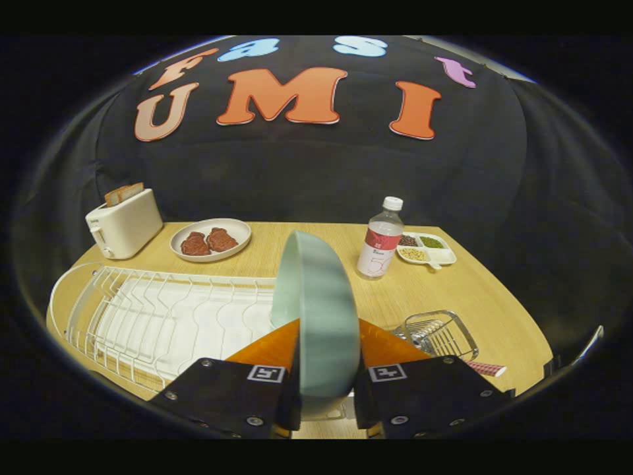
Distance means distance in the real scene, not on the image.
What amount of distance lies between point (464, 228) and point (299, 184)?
0.61m

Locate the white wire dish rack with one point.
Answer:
(157, 317)

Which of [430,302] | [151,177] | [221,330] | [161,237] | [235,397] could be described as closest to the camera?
[235,397]

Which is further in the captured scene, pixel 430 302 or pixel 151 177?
pixel 151 177

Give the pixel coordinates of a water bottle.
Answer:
(382, 241)

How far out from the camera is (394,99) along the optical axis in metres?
0.46

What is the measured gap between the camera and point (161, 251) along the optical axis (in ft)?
1.36

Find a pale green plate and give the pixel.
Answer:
[315,303]

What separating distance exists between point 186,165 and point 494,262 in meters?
1.26

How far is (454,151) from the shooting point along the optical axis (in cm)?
53.0

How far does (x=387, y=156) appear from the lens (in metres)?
0.56

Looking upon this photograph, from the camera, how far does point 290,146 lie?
1.784 feet

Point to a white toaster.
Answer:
(124, 224)

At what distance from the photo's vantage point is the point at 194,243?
0.44 metres

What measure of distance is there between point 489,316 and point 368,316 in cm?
25.6

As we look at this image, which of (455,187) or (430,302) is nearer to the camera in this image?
(430,302)

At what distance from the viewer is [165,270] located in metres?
0.35

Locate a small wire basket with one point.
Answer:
(440, 333)

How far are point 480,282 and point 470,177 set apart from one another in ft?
1.38

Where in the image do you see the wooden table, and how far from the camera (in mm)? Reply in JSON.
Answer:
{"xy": [486, 297], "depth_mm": 338}

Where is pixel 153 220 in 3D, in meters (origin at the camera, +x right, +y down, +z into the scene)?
(-0.449, -0.059, 0.472)

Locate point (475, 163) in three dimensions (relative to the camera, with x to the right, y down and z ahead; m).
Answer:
(0.531, -0.295, 0.538)

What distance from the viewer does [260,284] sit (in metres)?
0.34
